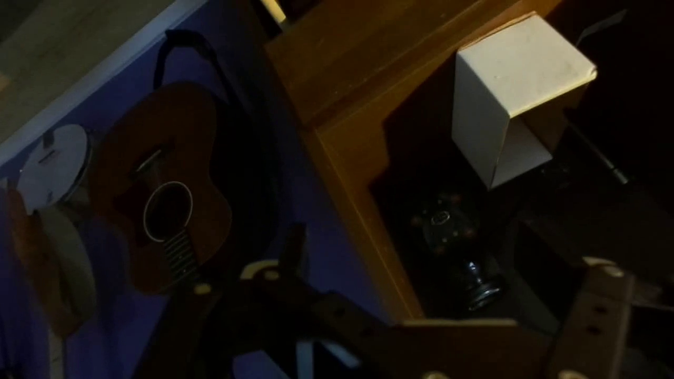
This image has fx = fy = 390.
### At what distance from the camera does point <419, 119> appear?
16.6 inches

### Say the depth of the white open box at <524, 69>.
12.9 inches

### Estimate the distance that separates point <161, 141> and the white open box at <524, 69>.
28.0 inches

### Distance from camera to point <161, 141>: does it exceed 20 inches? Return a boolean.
true

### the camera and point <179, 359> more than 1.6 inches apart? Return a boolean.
true

